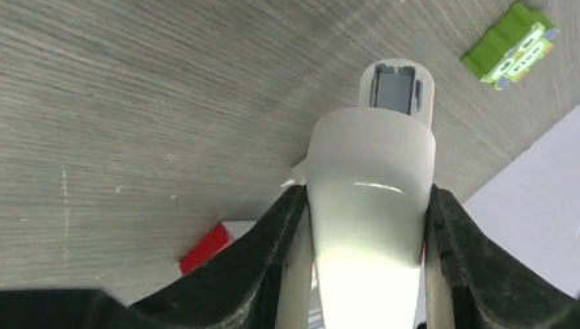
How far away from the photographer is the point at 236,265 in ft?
0.300

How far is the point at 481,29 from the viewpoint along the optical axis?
12.19 inches

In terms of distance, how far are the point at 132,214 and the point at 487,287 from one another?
0.648 ft

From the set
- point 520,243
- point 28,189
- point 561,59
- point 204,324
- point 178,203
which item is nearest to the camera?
point 204,324

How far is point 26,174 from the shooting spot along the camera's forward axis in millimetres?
191

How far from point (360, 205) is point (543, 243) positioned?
0.703 m

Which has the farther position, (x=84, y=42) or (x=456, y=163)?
(x=456, y=163)

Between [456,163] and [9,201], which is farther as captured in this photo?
[456,163]

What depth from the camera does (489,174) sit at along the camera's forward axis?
0.731 metres

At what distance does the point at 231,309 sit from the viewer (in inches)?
2.91

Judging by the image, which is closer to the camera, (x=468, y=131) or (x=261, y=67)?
(x=261, y=67)

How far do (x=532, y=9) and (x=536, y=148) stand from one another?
0.472m

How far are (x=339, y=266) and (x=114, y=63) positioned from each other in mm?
88

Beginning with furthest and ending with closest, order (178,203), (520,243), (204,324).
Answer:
1. (520,243)
2. (178,203)
3. (204,324)

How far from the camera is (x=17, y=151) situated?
18.0cm

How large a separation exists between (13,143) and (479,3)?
8.68 inches

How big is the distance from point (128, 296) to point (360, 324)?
0.192 metres

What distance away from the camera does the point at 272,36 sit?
20.4 centimetres

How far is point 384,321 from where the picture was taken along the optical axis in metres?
0.161

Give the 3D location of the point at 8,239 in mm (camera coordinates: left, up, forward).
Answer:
(97, -26, 215)

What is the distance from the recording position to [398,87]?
0.162 metres

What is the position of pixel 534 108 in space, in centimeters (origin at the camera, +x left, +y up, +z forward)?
(-26.3, 6.0, 57.5)

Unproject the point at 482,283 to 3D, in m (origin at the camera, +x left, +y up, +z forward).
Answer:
(-0.028, -0.017, 0.079)
